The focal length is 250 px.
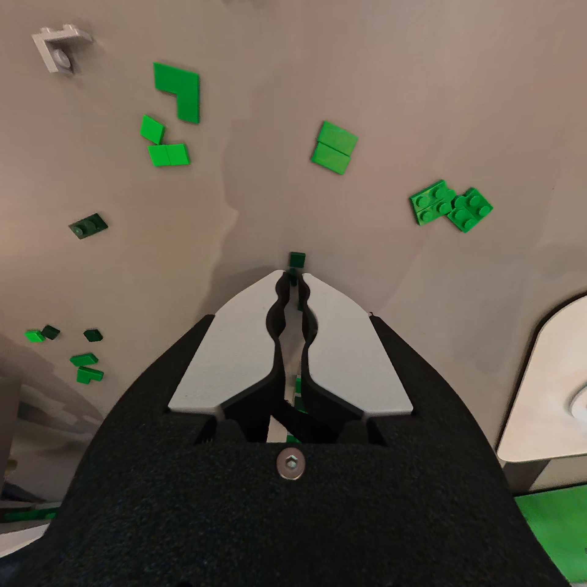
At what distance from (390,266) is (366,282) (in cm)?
1.7

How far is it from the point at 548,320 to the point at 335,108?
187mm

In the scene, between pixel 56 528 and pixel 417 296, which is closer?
pixel 56 528

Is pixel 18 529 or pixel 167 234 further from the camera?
pixel 18 529

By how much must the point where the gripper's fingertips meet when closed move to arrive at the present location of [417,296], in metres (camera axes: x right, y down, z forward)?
(0.078, 0.012, 0.011)

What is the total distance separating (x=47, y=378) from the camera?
0.630ft

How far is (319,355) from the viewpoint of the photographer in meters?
0.078

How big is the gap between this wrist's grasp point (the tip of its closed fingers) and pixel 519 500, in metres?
0.438

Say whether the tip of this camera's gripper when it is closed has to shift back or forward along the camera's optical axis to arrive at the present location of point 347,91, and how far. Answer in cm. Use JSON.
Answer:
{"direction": "back", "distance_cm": 4.4}

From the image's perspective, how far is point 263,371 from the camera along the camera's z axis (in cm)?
7.3

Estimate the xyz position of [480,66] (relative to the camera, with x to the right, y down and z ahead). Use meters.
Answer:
(0.072, -0.088, 0.095)

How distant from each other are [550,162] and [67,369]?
1.056 feet

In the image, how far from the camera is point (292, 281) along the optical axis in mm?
145

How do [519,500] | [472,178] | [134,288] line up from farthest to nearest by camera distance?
1. [519,500]
2. [134,288]
3. [472,178]

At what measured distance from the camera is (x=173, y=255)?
13.8cm

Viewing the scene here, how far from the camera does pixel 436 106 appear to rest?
0.102 metres

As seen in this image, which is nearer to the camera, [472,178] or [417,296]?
[472,178]

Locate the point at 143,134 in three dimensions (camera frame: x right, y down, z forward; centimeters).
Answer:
(-6.3, -6.7, 10.4)

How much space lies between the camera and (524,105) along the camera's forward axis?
102mm

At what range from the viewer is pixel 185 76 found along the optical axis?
9.4 cm

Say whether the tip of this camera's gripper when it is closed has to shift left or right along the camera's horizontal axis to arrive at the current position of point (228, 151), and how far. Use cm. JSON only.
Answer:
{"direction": "left", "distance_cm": 2.9}

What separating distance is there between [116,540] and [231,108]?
0.132 m

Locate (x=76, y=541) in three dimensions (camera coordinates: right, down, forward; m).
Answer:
(-0.036, 0.041, 0.041)

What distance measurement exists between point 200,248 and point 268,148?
0.203ft

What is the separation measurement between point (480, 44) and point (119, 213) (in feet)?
0.557

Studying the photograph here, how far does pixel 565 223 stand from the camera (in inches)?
5.09

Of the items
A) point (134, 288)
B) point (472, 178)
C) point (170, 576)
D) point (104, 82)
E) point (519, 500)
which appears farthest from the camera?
point (519, 500)
